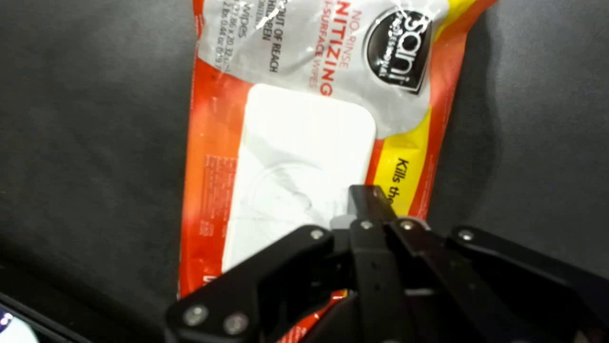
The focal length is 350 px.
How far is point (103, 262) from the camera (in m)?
0.256
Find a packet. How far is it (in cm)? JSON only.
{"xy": [364, 53], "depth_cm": 16.2}
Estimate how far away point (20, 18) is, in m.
0.216
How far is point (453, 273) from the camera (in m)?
0.093
